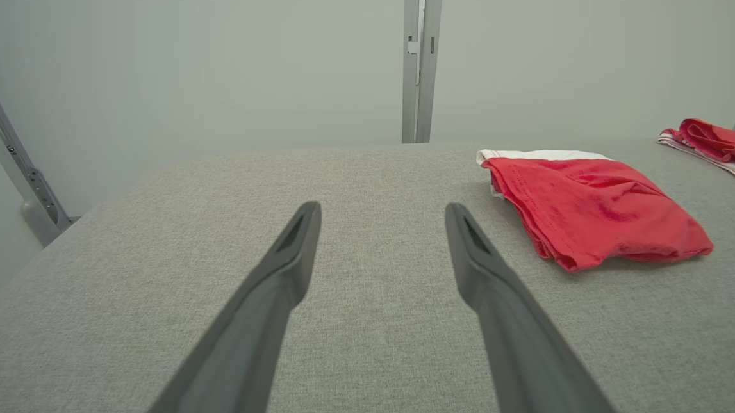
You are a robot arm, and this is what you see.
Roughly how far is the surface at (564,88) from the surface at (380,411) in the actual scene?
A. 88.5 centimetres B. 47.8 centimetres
A.
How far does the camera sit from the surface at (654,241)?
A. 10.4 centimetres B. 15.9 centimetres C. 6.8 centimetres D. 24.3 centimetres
D.
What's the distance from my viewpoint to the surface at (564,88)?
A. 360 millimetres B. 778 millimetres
B.
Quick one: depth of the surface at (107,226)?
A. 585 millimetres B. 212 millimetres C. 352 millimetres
C.
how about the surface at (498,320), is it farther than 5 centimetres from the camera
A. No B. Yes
B.
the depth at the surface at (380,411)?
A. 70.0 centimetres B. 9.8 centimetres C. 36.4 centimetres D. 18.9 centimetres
D.
